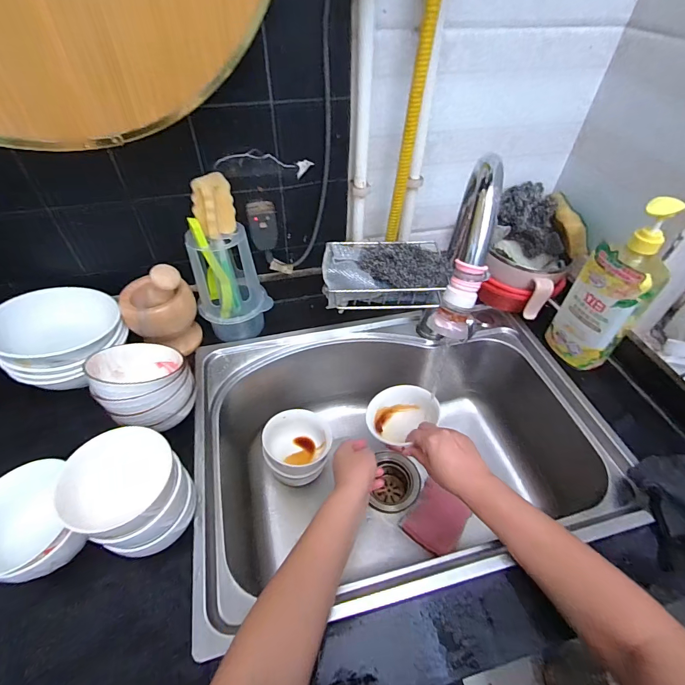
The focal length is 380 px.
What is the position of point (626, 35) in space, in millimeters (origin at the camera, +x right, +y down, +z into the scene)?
(417, -451, 552)

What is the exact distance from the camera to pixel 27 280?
1.885 feet

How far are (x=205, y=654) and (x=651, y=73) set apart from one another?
2.990 feet

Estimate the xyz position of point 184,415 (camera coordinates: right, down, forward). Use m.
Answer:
(-0.212, 0.098, 0.503)

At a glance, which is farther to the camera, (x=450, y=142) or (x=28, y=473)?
(x=450, y=142)

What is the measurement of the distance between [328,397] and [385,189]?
1.298 feet

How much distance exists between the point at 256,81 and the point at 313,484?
0.627 m

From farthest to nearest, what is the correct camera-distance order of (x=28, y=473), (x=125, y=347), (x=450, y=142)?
(x=450, y=142)
(x=125, y=347)
(x=28, y=473)

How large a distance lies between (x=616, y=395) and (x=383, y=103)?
2.043 ft

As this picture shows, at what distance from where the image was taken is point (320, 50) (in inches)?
18.71

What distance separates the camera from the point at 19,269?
563mm

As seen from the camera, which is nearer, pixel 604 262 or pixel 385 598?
pixel 385 598

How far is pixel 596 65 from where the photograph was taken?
0.579 meters

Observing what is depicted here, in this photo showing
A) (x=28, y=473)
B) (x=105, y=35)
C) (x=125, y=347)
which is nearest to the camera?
(x=105, y=35)

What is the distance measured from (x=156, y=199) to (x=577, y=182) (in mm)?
706

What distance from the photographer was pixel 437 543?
1.960ft

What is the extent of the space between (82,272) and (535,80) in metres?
0.762

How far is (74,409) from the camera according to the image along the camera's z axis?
2.106 ft

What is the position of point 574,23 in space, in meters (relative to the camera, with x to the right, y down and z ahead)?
(0.324, -0.446, 0.526)

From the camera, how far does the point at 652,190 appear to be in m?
0.562

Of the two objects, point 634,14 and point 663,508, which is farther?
point 634,14

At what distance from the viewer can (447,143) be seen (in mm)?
608

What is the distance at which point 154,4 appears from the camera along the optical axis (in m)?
0.333
